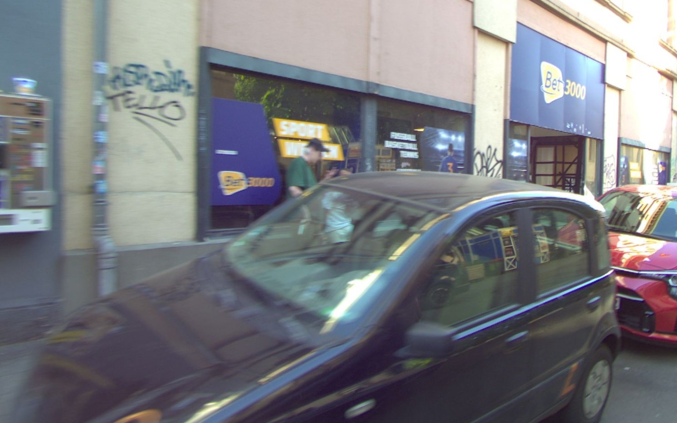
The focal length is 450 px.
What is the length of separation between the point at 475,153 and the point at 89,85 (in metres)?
5.76

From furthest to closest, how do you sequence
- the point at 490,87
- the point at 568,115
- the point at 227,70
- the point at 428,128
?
the point at 568,115
the point at 490,87
the point at 428,128
the point at 227,70

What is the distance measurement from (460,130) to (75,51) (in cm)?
555

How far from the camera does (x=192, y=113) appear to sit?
468cm

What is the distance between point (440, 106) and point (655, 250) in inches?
150

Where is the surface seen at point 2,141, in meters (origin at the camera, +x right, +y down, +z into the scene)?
(-2.49, -0.51, 3.48)

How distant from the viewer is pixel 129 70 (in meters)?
4.29

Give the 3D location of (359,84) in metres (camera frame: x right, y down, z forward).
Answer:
(0.28, -1.62, 5.84)

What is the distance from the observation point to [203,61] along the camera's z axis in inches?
182

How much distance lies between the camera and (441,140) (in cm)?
717

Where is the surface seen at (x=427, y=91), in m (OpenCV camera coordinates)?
(1.36, -1.76, 6.71)

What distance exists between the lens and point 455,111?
7427 millimetres

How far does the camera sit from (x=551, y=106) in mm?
9155

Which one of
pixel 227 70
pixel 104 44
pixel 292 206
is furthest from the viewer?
pixel 227 70

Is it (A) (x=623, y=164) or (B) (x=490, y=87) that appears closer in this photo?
(B) (x=490, y=87)

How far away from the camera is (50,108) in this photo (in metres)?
3.94

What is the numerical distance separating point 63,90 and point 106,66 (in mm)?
404

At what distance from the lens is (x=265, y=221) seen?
2635mm

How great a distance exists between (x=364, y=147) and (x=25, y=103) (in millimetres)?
3741

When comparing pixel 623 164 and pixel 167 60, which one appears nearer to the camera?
pixel 167 60

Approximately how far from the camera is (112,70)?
420 cm

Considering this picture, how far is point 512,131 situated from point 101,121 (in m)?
7.45

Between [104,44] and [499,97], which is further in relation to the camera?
[499,97]
